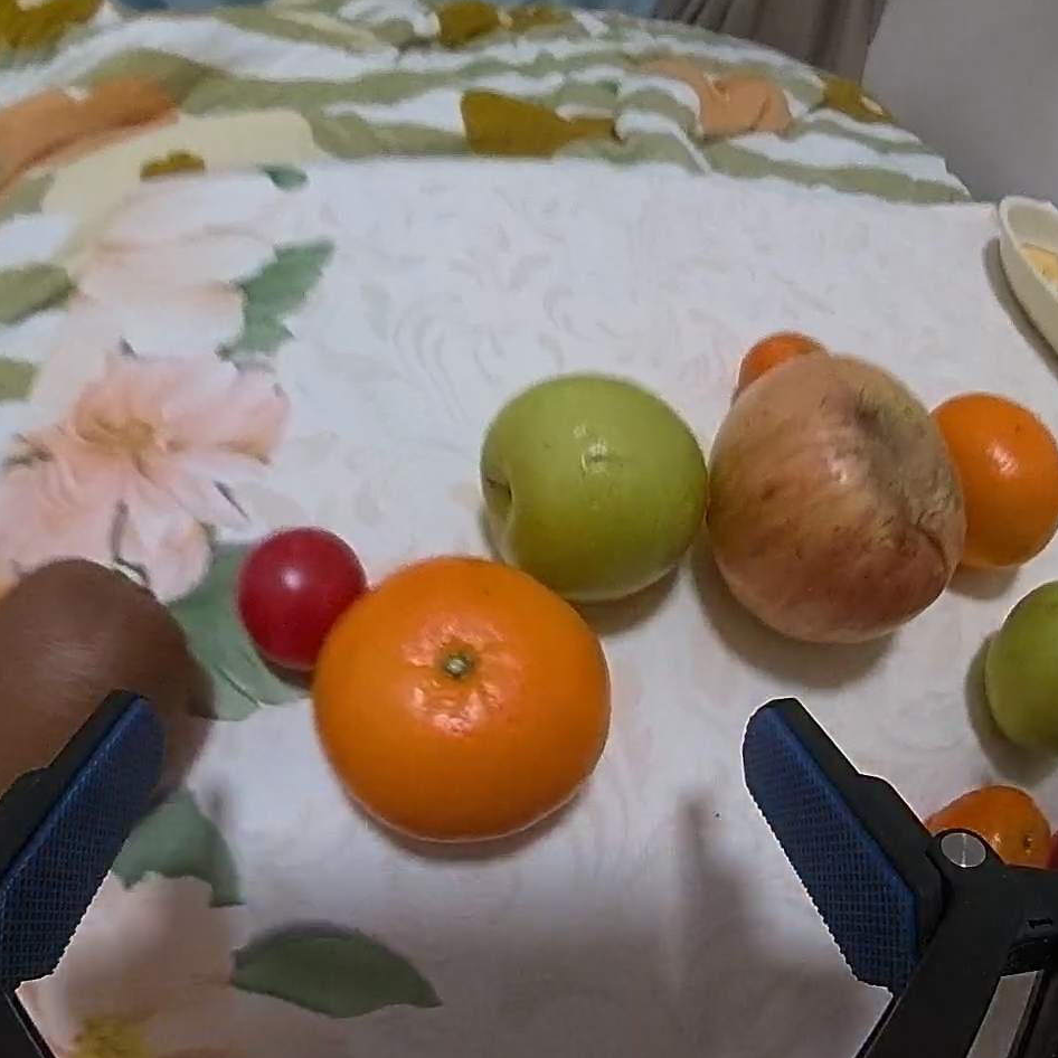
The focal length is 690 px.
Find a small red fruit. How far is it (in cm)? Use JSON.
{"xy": [296, 582], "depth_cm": 14.7}
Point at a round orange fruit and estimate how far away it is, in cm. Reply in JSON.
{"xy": [459, 688], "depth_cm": 11.6}
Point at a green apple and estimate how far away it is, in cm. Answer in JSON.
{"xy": [588, 466], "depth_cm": 14.2}
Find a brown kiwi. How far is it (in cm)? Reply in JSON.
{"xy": [73, 632], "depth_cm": 12.4}
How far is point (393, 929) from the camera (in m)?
0.127
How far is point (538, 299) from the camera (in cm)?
24.2
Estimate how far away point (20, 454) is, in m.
0.185
